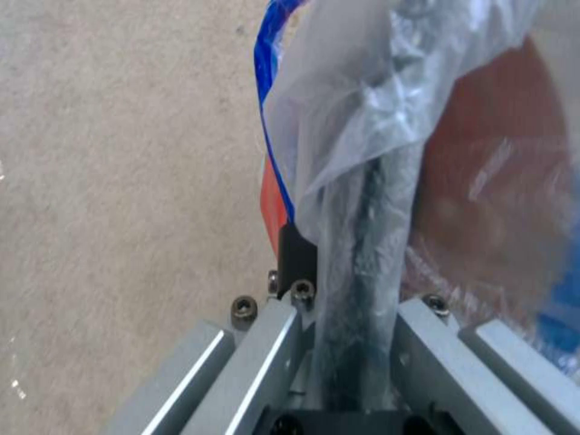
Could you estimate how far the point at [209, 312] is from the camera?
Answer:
44 centimeters.
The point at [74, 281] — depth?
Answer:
41 centimeters.
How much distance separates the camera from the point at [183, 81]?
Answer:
I'd estimate 44 centimeters.
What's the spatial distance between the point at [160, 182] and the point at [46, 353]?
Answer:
Around 23 centimeters, point to point.
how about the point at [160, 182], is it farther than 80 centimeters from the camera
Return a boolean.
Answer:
False
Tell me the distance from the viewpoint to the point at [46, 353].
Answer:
The camera is 40 centimeters from the point at [46, 353].
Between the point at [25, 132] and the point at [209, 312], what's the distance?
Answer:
Around 31 centimeters.
